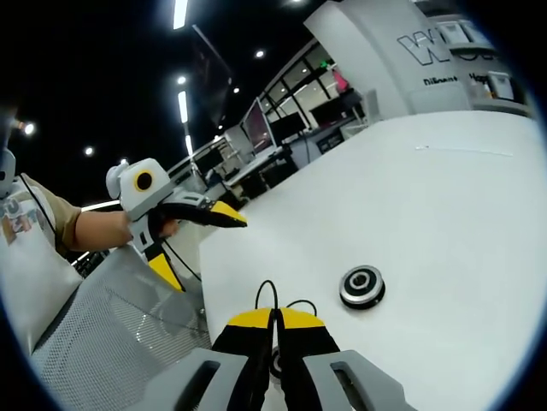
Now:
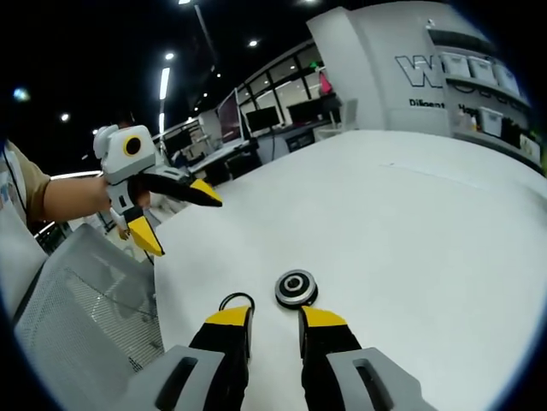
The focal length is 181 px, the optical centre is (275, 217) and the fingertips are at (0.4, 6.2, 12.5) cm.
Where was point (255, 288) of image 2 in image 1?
[314, 291]
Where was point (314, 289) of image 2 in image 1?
[382, 285]
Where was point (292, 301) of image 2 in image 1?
[359, 300]
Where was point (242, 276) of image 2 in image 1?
[298, 283]
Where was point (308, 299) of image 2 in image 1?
[375, 297]
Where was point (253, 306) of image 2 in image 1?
[315, 310]
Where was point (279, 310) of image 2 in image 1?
[345, 311]
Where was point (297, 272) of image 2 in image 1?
[362, 268]
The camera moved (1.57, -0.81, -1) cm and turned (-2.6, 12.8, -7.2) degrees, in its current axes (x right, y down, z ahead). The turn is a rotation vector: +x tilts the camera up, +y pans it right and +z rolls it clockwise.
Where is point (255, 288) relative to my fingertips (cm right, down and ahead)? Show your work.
Match in image 1: (314, 291)
Lens distortion: small
Corrected for the turn = (314, 291) rotated by (2.6, -12.8, 7.2) degrees = (264, 282)
Shift in x = 264 - 255 = 9 px, too small to triangulate
Depth by eye: about 20.7 cm
Right of the camera: about -2.5 cm
Down from the camera: about 8.6 cm
From the fingertips = (right, down, depth) - fingertips = (-2.5, 8.6, 20.7) - (0.4, 6.2, 12.5) = (-2.9, 2.4, 8.2) cm
Would the fingertips close on that exact spot? no
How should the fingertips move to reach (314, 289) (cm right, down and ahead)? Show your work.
Match in image 1: (382, 285)
Lens distortion: too large to triangulate
Depth by eye: about 16.7 cm
Right of the camera: about 3.9 cm
Down from the camera: about 7.2 cm
From the fingertips = (right, down, depth) - fingertips = (3.9, 7.2, 16.7) - (0.4, 6.2, 12.5) = (3.5, 1.0, 4.2) cm
Would the fingertips close on that exact spot? no
